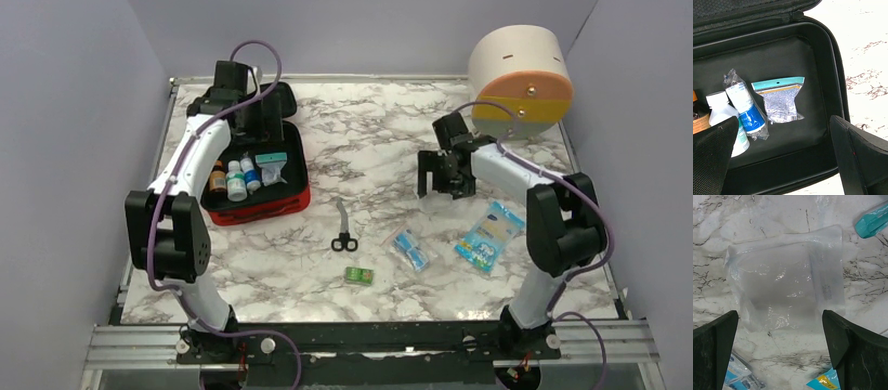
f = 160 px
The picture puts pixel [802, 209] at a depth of 13 cm.
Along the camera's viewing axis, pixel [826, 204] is 13 cm out.
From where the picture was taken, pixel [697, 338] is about 8 cm away.
